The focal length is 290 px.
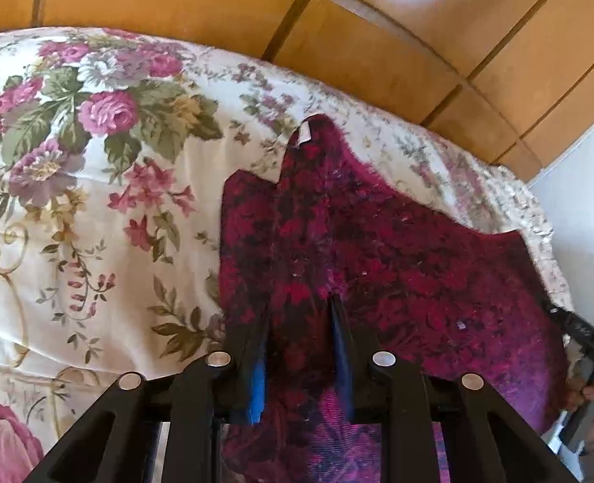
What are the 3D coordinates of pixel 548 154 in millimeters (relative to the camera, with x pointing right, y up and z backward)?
(932, 311, -763)

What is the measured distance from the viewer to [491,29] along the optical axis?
350 mm

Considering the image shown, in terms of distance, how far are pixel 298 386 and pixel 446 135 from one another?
686 millimetres

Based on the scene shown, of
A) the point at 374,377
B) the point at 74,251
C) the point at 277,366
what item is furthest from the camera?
the point at 74,251

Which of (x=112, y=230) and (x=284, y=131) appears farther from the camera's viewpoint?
(x=284, y=131)

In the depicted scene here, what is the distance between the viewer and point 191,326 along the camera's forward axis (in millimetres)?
141

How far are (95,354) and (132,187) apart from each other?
0.10 m

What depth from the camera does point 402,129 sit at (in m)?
0.42

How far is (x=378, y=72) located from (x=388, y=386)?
1.653ft

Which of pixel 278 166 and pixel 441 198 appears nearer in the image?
pixel 278 166

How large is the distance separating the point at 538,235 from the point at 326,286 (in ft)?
2.96

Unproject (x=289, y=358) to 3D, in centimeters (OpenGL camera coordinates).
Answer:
(-0.3, -4.1, -9.8)

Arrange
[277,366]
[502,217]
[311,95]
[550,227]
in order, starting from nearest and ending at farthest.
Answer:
[277,366] → [311,95] → [502,217] → [550,227]

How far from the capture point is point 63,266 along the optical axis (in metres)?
0.12

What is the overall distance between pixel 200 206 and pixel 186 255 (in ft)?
0.12

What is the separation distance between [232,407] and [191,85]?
260 millimetres

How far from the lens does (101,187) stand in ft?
0.50

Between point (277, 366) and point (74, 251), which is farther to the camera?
point (74, 251)

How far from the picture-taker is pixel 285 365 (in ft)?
0.32

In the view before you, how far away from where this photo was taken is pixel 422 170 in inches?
14.72

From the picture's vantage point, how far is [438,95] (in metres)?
0.49

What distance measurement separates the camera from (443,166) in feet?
1.42

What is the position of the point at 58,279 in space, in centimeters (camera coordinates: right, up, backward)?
(-12.4, -2.1, -11.5)
